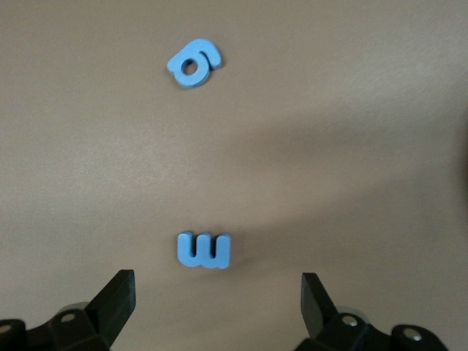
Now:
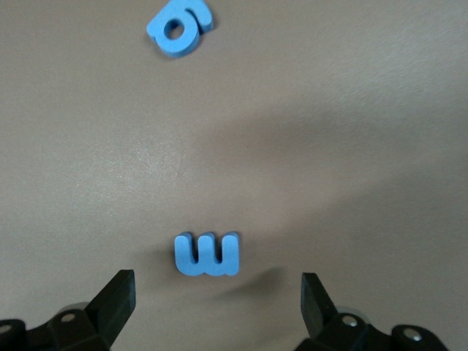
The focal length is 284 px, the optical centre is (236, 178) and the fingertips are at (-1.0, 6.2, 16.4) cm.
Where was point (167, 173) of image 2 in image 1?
[176, 181]
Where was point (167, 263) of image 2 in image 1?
[170, 255]
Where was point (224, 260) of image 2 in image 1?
[217, 256]
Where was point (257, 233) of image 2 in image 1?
[251, 232]
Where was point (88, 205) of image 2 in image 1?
[107, 203]
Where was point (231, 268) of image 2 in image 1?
[223, 263]
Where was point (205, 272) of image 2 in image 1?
[201, 264]
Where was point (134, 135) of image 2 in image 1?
[150, 149]
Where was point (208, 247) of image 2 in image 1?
[205, 244]
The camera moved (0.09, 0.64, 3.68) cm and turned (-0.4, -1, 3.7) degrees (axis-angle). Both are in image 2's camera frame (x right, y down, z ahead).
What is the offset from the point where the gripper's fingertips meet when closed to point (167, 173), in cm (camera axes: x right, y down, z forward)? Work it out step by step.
Same point in image 1: (176, 181)
Lens distortion: small
With the camera's turn undone = (176, 181) rotated by (0.4, 1, -3.7) degrees = (181, 183)
Disparity in x = 181 − 167 = 14 px
Pixels from centre = 181 − 236 = -55 px
Depth = (focal length × move right − pixels from centre × move ahead) ÷ disparity = (284 × 0.09 − (-55) × 3.68) ÷ 14 = (25.56 − (-202.4)) ÷ 14 = 227.96 ÷ 14 = 16.3 cm
Right of the camera = (x − centre x) × depth ÷ focal length = (167 − 236) × 16.3 ÷ 284 = -4.0 cm
Down from the camera = (y − centre y) × depth ÷ focal length = (173 − 178) × 16.3 ÷ 284 = -0.3 cm
From the fingertips = (right, down, depth) − fingertips = (-4.0, -0.3, 16.3) − (-1.0, 6.2, 16.4) = (-3.0, -6.5, -0.1) cm
Between the fingers? no
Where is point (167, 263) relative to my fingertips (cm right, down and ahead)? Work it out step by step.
Same point in image 1: (170, 255)
Lens distortion: small
With the camera's turn undone = (170, 255) rotated by (0.4, 1, -3.7) degrees = (180, 257)
Disparity in x = 180 − 167 = 13 px
Pixels from centre = 180 − 236 = -56 px
Depth = (focal length × move right − pixels from centre × move ahead) ÷ disparity = (284 × 0.09 − (-56) × 3.68) ÷ 13 = (25.56 − (-206.08)) ÷ 13 = 231.64 ÷ 13 = 17.8 cm
Right of the camera = (x − centre x) × depth ÷ focal length = (167 − 236) × 17.8 ÷ 284 = -4.3 cm
Down from the camera = (y − centre y) × depth ÷ focal length = (263 − 178) × 17.8 ÷ 284 = 5.3 cm
From the fingertips = (right, down, depth) − fingertips = (-4.3, 5.3, 17.8) − (-1.0, 6.2, 16.4) = (-3.3, -0.9, 1.4) cm
Between the fingers? maybe
